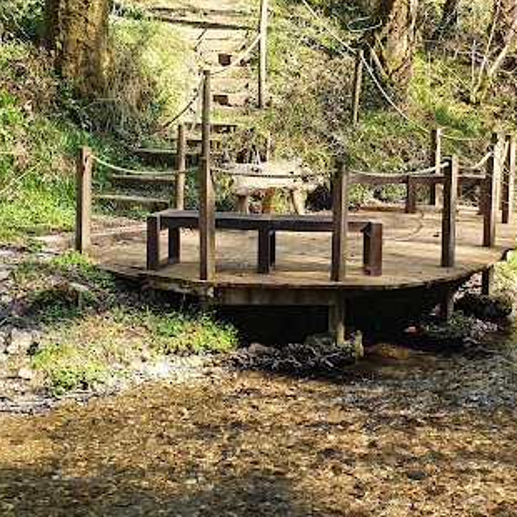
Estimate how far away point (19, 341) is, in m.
7.043
